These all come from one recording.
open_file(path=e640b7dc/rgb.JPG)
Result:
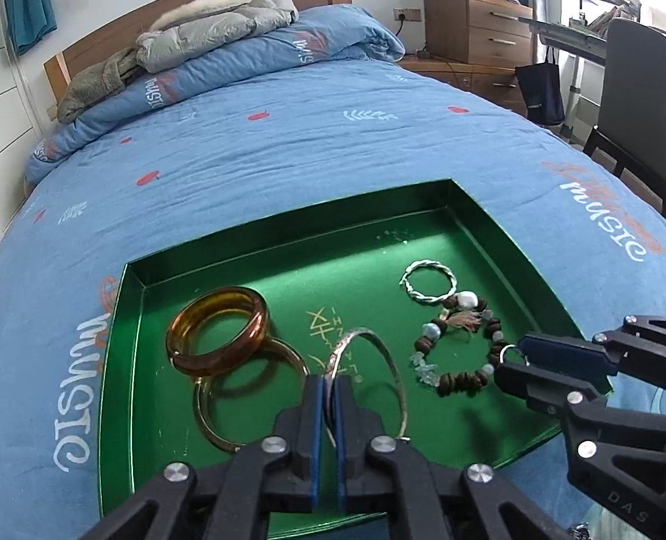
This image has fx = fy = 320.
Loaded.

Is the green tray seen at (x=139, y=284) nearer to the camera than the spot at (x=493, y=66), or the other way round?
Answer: The green tray seen at (x=139, y=284).
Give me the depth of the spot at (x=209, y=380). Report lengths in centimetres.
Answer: 18.0 cm.
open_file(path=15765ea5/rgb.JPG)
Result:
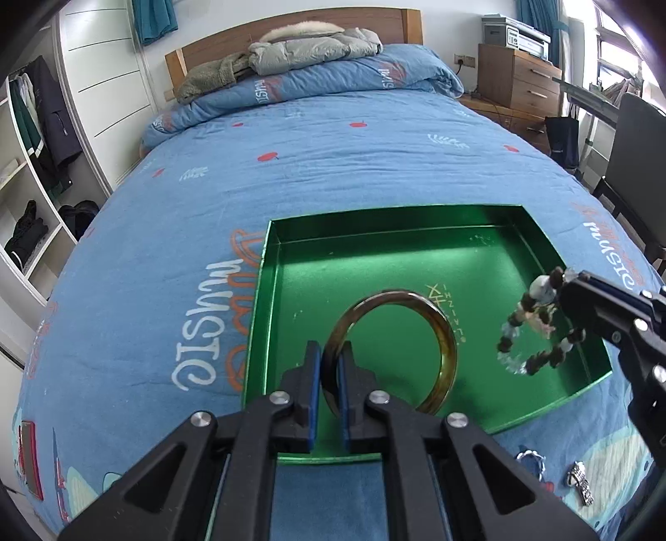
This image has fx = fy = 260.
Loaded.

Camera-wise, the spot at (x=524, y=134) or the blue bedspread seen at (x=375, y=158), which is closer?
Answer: The blue bedspread seen at (x=375, y=158).
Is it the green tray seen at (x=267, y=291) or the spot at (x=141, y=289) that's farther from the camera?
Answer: The spot at (x=141, y=289).
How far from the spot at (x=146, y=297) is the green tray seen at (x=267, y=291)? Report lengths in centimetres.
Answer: 17.9 cm.
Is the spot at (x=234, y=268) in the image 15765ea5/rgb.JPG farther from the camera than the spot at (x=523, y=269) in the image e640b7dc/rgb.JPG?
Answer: Yes.
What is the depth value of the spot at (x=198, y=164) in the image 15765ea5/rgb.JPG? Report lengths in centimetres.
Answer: 51.8 cm.
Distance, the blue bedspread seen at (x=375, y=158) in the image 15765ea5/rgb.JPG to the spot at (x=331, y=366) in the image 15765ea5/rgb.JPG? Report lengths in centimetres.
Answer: 39.5 cm.
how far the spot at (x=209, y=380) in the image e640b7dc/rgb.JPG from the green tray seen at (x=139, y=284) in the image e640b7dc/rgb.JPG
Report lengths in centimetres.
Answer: 12.7 cm.
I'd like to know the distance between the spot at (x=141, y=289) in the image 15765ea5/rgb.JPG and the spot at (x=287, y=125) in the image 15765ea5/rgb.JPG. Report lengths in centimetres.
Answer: 57.3 cm.
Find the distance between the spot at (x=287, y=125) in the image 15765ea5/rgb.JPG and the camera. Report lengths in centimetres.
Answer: 60.9 cm.
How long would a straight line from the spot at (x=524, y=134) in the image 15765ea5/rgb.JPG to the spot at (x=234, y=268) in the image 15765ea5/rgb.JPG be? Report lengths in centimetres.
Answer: 185.3 cm.
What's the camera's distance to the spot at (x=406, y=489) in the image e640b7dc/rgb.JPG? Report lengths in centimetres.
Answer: 5.8 cm.
